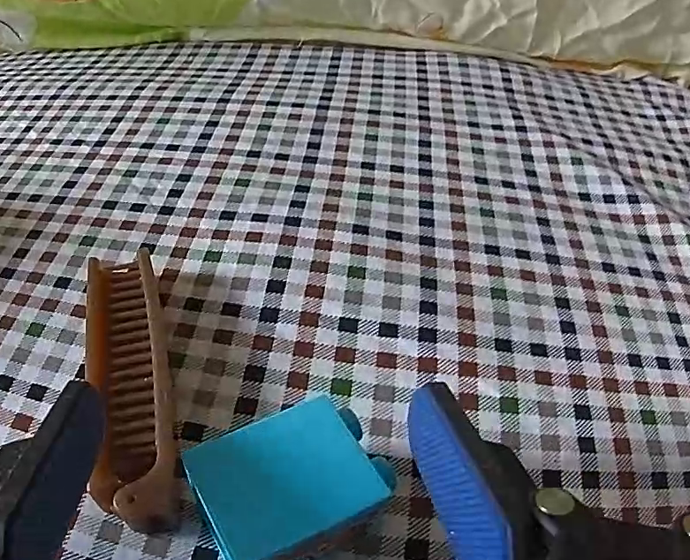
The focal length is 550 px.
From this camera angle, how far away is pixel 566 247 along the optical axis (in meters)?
0.219

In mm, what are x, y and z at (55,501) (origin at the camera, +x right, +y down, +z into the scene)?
(-48, 39, 77)

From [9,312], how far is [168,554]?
0.363 ft

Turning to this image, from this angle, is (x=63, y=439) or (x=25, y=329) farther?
(x=25, y=329)

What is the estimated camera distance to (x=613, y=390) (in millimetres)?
170

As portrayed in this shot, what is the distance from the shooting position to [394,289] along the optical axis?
194mm

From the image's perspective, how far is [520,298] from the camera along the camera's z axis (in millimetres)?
197

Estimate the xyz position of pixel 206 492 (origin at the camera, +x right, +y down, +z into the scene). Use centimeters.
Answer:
(-2.8, 4.6, 10.8)

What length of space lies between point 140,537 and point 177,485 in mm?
19

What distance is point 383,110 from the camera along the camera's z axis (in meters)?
0.283

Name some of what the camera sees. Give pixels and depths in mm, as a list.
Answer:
- checked tablecloth (425, 213): 228 mm

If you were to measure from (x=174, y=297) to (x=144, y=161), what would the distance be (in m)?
0.093

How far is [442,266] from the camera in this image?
0.674ft

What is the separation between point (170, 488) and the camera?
123mm

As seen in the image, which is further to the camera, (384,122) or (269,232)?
(384,122)

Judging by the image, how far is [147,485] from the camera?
4.82 inches

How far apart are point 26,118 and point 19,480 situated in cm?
27.2

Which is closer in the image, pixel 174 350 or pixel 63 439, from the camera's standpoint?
pixel 63 439
